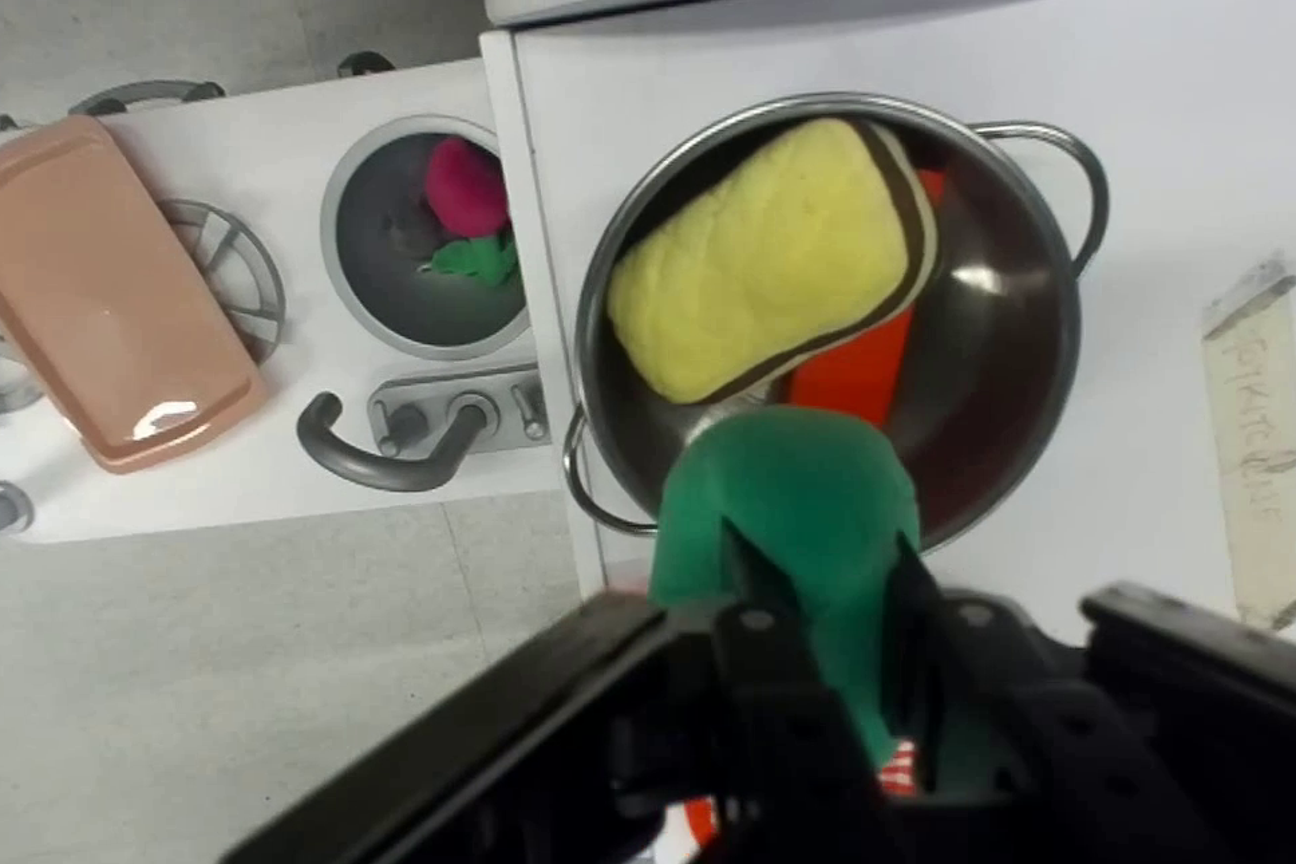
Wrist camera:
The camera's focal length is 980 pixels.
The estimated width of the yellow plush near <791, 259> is 4.7 centimeters.
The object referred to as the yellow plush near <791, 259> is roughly 8.3 centimeters long.
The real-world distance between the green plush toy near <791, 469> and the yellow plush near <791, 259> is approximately 8.5 centimeters.
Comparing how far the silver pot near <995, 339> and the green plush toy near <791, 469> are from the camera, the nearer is the green plush toy.
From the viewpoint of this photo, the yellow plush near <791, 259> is 22.6 centimeters away.
